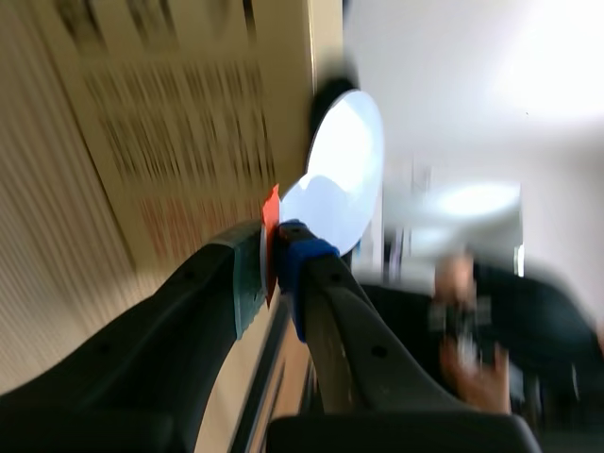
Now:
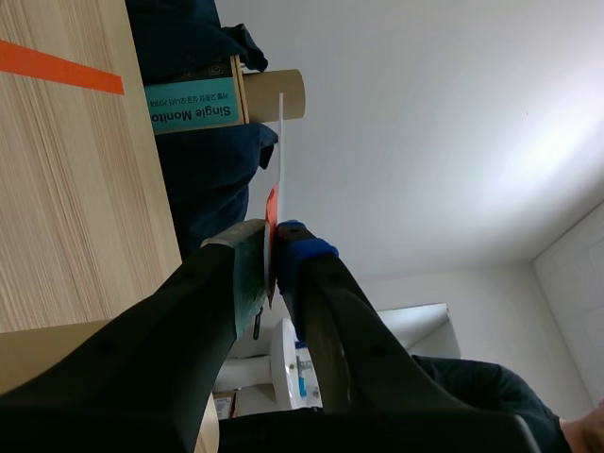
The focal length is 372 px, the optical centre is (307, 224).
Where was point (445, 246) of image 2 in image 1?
[539, 127]
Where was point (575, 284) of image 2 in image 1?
out of view
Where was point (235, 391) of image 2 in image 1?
hidden
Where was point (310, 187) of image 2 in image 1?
[406, 29]
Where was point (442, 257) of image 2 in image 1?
[531, 139]
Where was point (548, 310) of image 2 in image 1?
out of view
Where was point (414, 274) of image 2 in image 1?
[494, 155]
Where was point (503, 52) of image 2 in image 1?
out of view
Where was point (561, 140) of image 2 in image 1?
out of view
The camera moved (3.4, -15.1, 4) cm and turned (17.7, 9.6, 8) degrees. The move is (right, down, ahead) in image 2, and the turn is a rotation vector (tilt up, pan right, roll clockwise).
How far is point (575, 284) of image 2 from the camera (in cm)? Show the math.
Same point in image 1: out of view, so can't triangulate
Estimated depth ≈ 214.0 cm
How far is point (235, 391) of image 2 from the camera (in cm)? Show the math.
Same point in image 1: hidden, so can't triangulate
Estimated depth ≈ 226.8 cm
